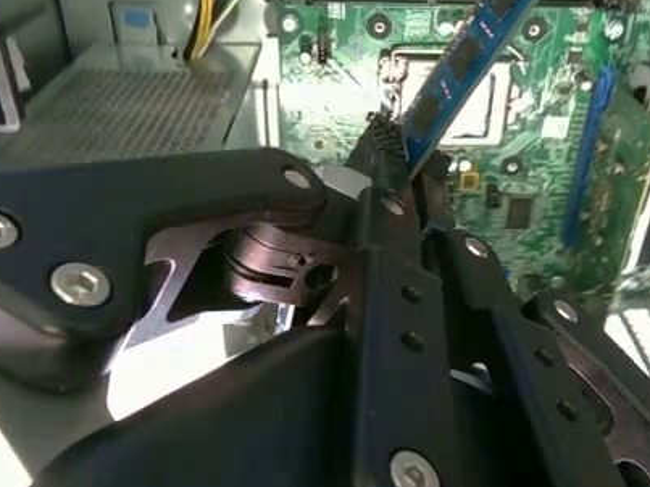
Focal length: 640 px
<question>please estimate depth for pixel (510,294)
Reply in plain English.</question>
<answer>The distance between the lens and pixel (510,294) is 11.6 centimeters.</answer>
<question>please estimate depth for the ram at (504,7)
Reply in plain English.</question>
<answer>The distance between the lens and the ram at (504,7) is 14.9 centimeters.</answer>
<question>please estimate depth for pixel (344,452)
Reply in plain English.</question>
<answer>The distance between the lens and pixel (344,452) is 6.6 centimeters.</answer>
<question>please estimate depth for pixel (347,479)
Reply in plain English.</question>
<answer>The distance between the lens and pixel (347,479) is 6.3 centimeters.</answer>
<question>please estimate depth for pixel (349,220)
Reply in plain English.</question>
<answer>The distance between the lens and pixel (349,220) is 12.5 centimeters.</answer>
<question>please estimate depth for pixel (104,49)
Reply in plain English.</question>
<answer>The distance between the lens and pixel (104,49) is 31.6 centimeters.</answer>
<question>Compute the norm of the vector from pixel (610,252) to the ram at (504,7). Reply in plain English.</question>
<answer>Measured in 3D, the distance from pixel (610,252) to the ram at (504,7) is 19.0 centimeters.</answer>
